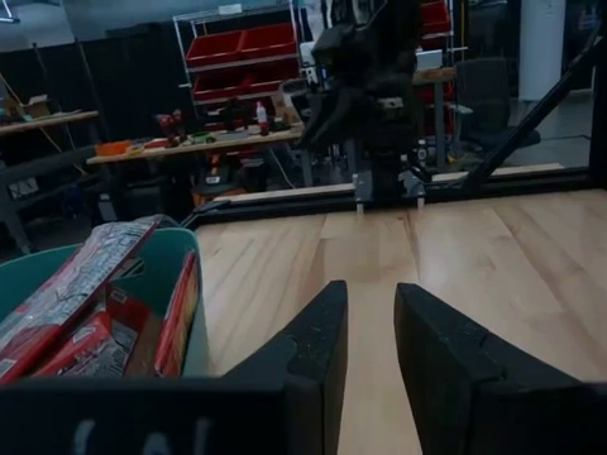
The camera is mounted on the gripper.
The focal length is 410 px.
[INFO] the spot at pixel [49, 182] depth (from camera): 4.117 m
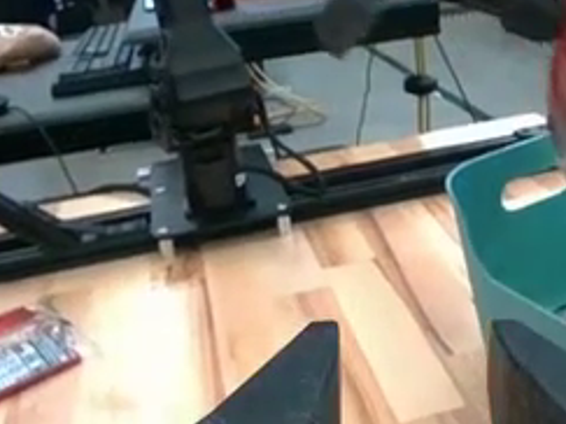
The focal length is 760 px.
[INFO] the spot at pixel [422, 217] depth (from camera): 0.682 m
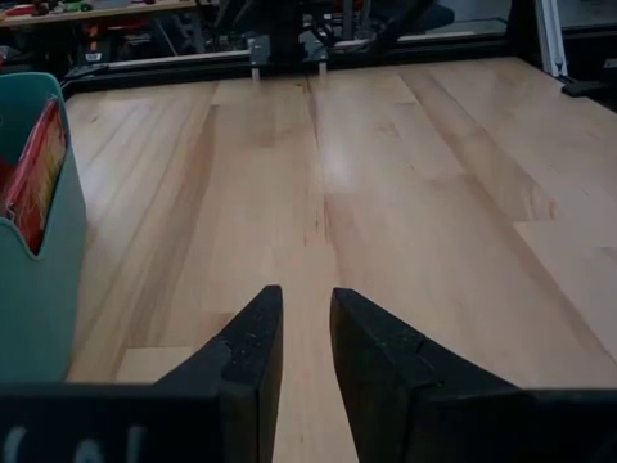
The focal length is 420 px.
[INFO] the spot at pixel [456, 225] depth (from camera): 0.334 m
